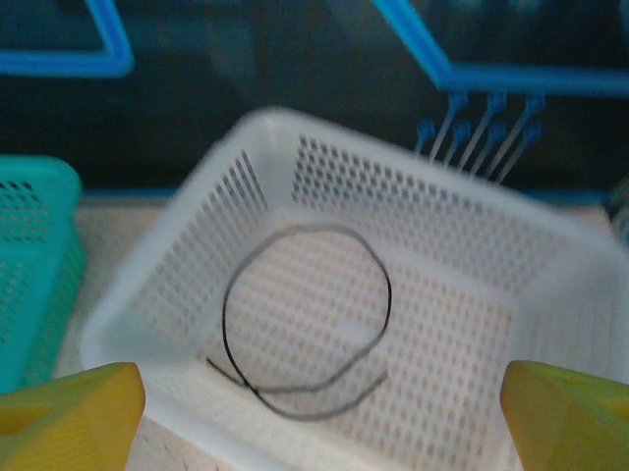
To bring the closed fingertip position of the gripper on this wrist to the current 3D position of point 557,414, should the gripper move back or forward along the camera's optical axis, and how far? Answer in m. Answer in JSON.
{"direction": "back", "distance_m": 0.020}

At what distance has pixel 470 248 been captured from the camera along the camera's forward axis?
36.4 cm

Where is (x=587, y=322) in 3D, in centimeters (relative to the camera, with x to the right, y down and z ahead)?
(21.3, 6.5, 29.9)

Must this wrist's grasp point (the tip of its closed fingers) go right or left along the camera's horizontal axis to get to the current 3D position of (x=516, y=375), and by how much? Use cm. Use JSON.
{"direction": "right", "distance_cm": 4.5}

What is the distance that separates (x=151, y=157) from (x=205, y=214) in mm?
134

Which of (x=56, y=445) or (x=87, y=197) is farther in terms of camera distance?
(x=87, y=197)

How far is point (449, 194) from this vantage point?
0.334 m

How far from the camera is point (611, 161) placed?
1.401 feet

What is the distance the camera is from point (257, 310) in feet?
1.188

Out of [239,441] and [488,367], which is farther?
[488,367]

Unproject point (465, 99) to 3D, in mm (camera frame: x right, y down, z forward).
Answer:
(136, -128, 348)

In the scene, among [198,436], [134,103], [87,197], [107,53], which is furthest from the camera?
[87,197]

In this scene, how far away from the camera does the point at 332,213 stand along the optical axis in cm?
40.4

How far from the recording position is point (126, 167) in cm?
41.4

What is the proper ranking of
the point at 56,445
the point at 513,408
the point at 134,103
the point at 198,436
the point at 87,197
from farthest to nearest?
the point at 87,197 → the point at 134,103 → the point at 198,436 → the point at 513,408 → the point at 56,445

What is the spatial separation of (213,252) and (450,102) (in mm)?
255

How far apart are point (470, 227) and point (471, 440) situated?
0.182 m

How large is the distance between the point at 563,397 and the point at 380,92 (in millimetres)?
313

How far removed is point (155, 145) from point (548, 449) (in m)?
0.399

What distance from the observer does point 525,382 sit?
3.31 inches

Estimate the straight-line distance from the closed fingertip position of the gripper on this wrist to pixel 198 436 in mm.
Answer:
167

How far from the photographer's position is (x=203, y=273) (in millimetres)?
337

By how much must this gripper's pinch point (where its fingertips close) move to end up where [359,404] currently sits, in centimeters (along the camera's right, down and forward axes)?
(3.6, 10.7, 23.4)

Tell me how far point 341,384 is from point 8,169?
0.327 m

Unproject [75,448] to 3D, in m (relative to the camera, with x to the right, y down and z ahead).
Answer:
(-0.045, 0.039, 0.070)

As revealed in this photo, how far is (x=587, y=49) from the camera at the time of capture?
307mm
